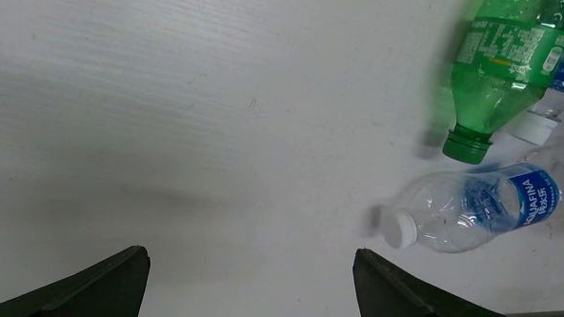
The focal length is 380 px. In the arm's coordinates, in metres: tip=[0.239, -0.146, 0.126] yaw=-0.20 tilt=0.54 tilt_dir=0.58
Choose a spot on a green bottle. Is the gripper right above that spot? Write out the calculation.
Green bottle: pixel (517, 41)
Going straight down, the gripper lands at: (185, 159)
Error right in the image ≈ 0.200 m
Error up in the image ≈ 0.069 m
Image right, in the arm's axes = (cos(yaw), sin(yaw)) = (cos(-0.20), sin(-0.20)) = (0.980, -0.199)
Image up, in the arm's axes = (-sin(yaw), cos(yaw)) = (0.199, 0.980)
Move = error right * image right + error up * image up = 0.200 * (0.980, -0.199) + 0.069 * (0.199, 0.980) = (0.210, 0.028) m
New position = tip + move = (0.239, -0.146) + (0.210, 0.028) = (0.449, -0.118) m
Length of the move = sqrt(0.210^2 + 0.028^2) = 0.212 m
Lined up (within 0.02 m)? 0.212 >= 0.02, so no
